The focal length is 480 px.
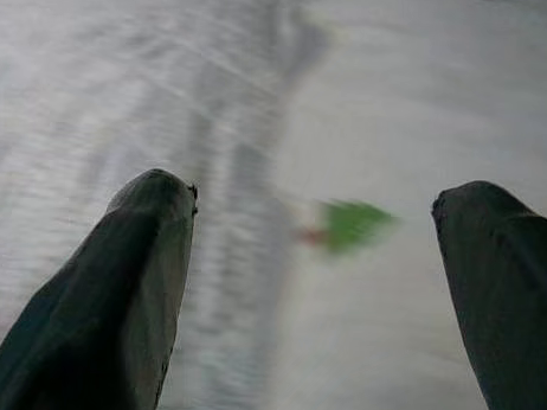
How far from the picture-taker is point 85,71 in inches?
26.53

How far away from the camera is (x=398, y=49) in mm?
359

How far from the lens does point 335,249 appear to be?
27.1cm

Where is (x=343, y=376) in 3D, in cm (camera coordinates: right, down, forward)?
(3.4, 8.2, 23.8)

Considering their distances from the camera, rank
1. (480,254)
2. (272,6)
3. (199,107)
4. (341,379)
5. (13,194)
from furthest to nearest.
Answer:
1. (272,6)
2. (199,107)
3. (13,194)
4. (341,379)
5. (480,254)

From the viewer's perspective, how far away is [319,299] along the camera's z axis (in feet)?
0.86

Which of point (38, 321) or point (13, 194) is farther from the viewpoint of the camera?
point (13, 194)

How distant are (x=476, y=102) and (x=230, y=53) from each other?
19.04 inches

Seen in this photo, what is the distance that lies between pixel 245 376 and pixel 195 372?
0.116 ft

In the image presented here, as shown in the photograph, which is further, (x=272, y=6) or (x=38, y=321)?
(x=272, y=6)

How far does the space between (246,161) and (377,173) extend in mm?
256

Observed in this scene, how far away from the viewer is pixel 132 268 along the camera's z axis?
67 millimetres

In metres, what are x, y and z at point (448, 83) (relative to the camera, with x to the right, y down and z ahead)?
(0.114, -0.080, 0.312)

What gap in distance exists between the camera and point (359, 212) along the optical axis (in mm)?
276

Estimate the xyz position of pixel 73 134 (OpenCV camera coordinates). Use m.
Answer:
(-0.233, -0.082, 0.561)

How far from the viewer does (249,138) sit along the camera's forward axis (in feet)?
1.82

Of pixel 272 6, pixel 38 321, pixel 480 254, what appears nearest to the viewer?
pixel 38 321

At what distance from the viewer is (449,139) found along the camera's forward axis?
10.98 inches

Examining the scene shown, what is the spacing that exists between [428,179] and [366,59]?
5.54 inches

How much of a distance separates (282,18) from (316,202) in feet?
1.93

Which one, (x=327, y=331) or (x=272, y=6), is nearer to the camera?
(x=327, y=331)

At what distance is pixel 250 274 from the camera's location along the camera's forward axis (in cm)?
41.3

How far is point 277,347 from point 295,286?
34 mm
